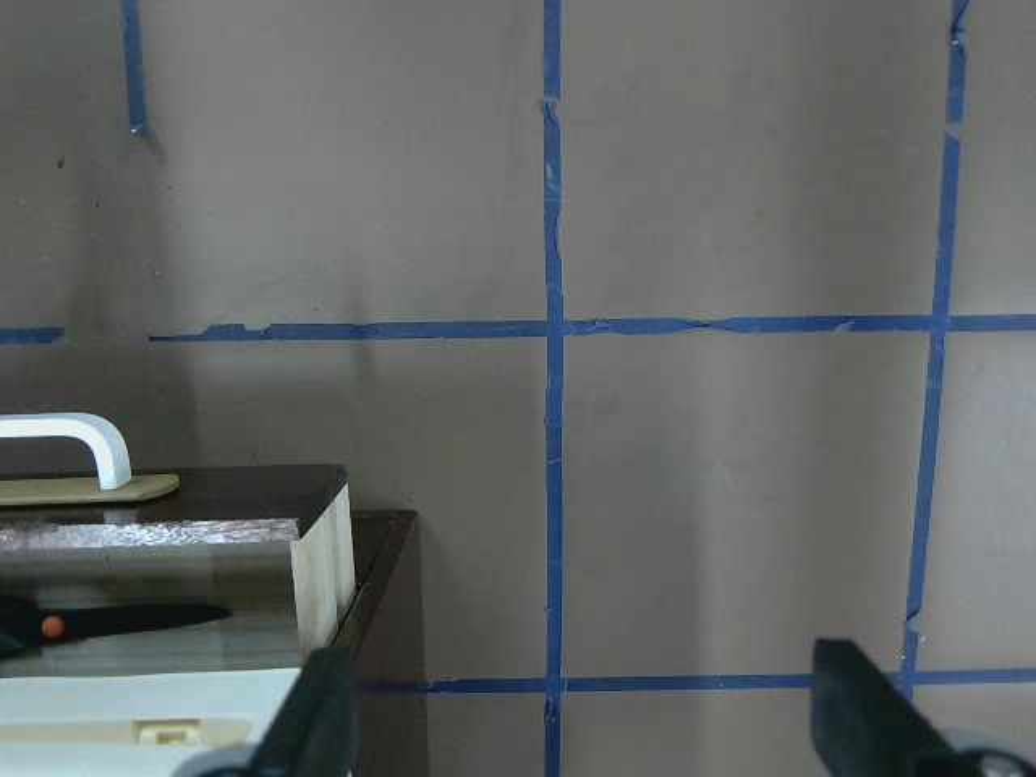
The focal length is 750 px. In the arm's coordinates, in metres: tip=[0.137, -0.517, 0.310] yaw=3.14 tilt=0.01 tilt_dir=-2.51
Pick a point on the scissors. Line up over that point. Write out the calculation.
Scissors: at (29, 627)
Spot straight below the gripper: (538, 426)
Gap right in the image ≈ -0.245 m
Gap up in the image ≈ -0.069 m
Image right, in the arm's axes = (cos(yaw), sin(yaw)) = (cos(3.14), sin(3.14)) = (-1.000, 0.002)
Image up, in the arm's axes = (-sin(yaw), cos(yaw)) = (-0.002, -1.000)
Move = gap right * image right + gap up * image up = -0.245 * (-1.000, 0.002) + (-0.069) * (-0.002, -1.000) = (0.245, 0.069) m
New position = tip + move = (0.137, -0.517) + (0.245, 0.069) = (0.382, -0.448) m
Distance to move = sqrt(0.245^2 + 0.069^2) = 0.255 m
Already lined up (within 0.02 m)? 0.255 >= 0.02, so no
